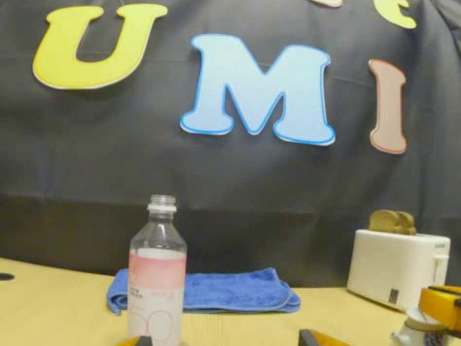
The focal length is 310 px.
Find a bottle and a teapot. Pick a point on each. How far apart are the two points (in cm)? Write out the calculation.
Bottle: at (157, 281), depth ≈ 30.8 cm
Teapot: at (414, 342), depth ≈ 25.9 cm
Offset in the image plane ≈ 29.0 cm
Depth offset = 30.8 − 25.9 = 4.9 cm
Distance = √(offset in the image plane² + depth offset²) = √(29.0² + 4.9²) = 29.4 cm
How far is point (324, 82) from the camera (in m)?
0.735
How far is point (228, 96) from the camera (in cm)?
70.8
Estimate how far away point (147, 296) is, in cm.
30.8
